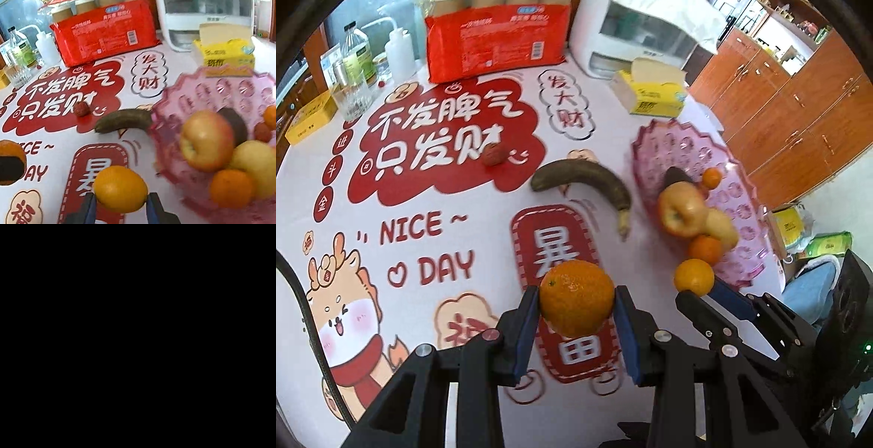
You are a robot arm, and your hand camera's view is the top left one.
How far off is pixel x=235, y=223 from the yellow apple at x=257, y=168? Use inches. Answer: 2.4
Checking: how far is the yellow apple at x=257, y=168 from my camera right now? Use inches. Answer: 6.0
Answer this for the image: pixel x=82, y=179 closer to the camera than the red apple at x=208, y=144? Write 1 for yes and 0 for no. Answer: 0
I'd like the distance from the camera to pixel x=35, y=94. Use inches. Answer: 18.7
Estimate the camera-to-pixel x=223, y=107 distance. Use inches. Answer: 10.3
